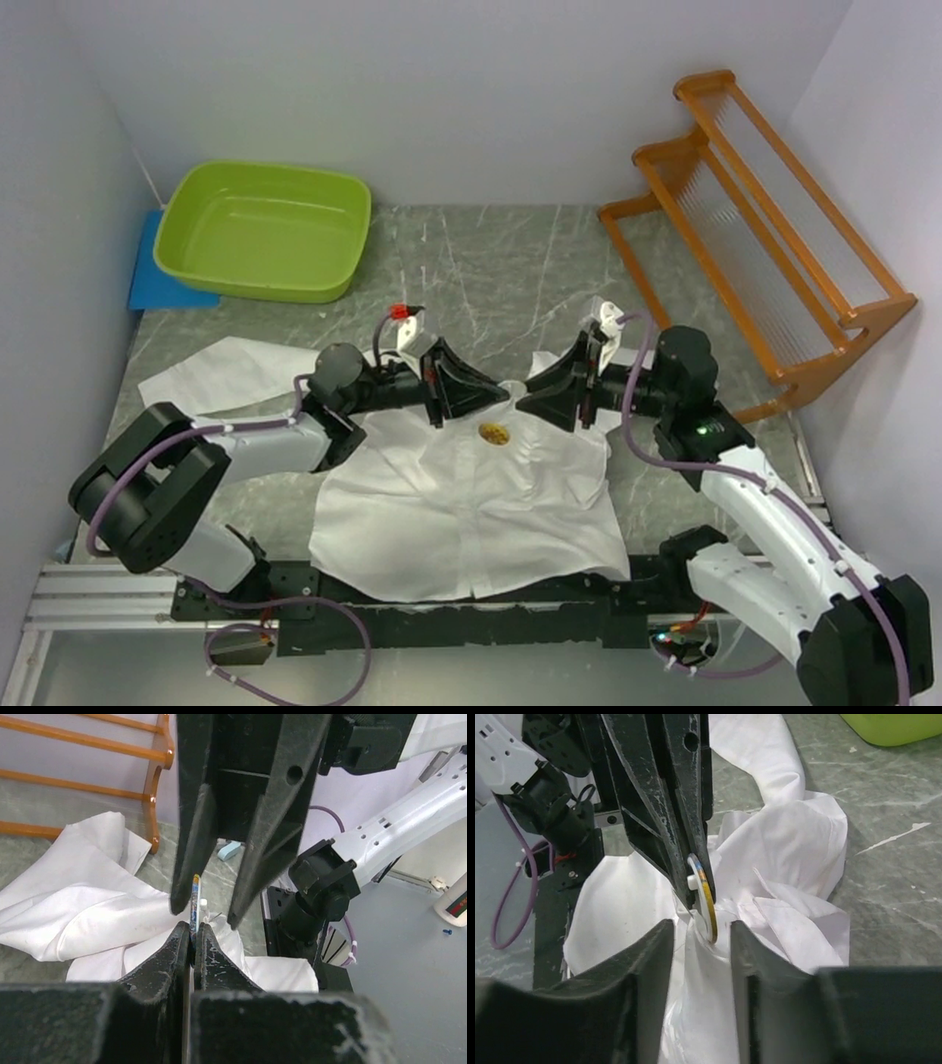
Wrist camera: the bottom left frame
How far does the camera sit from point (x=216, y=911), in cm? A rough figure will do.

about 49 cm

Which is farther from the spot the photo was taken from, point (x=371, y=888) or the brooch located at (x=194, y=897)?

point (x=371, y=888)

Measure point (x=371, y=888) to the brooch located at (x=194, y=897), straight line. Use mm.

about 680 mm

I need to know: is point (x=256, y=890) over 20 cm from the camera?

no

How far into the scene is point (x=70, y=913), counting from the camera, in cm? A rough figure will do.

about 32 cm

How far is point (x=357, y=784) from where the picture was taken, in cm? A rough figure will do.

about 68 cm

